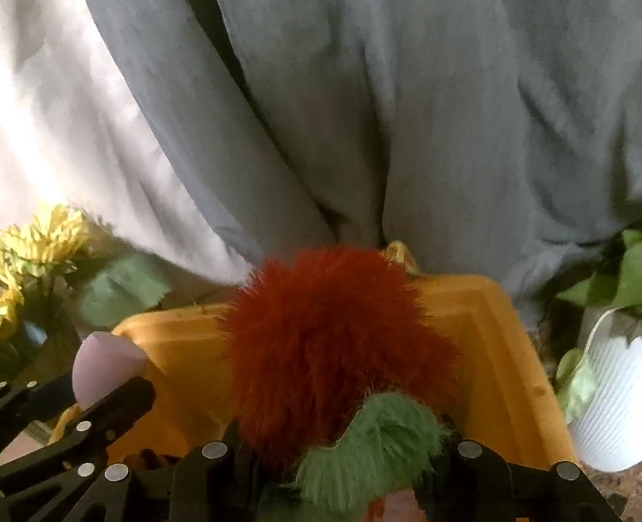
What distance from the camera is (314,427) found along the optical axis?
7.5 centimetres

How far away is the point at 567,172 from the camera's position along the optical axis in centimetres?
24.1

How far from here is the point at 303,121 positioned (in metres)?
0.230

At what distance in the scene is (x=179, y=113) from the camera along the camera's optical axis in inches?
8.62

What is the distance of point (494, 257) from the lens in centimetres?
24.6

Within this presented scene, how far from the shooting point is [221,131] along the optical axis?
0.222 metres

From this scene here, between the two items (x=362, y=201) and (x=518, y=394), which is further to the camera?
(x=362, y=201)

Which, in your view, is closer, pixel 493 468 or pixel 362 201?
pixel 493 468

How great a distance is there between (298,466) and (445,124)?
7.41 inches

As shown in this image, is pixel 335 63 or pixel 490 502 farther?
pixel 335 63

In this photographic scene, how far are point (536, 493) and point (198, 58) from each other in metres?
0.268

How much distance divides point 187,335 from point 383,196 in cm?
18.6

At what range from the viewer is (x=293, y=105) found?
223mm

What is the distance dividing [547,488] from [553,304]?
0.315 metres

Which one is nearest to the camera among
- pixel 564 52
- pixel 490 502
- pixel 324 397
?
pixel 490 502

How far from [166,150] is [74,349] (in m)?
0.223

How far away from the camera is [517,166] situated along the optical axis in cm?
20.4

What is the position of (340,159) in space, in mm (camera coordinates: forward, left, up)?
(251, -14, 77)

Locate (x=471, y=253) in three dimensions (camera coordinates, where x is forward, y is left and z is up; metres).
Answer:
(0.241, -0.114, 0.007)

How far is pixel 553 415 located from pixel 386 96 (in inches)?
8.55

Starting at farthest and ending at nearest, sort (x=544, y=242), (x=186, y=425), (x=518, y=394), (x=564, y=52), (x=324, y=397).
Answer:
(x=544, y=242) > (x=186, y=425) > (x=564, y=52) > (x=518, y=394) > (x=324, y=397)

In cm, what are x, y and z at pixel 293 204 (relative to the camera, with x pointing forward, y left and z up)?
(26.7, 2.2, 4.5)

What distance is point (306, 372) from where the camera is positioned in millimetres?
81
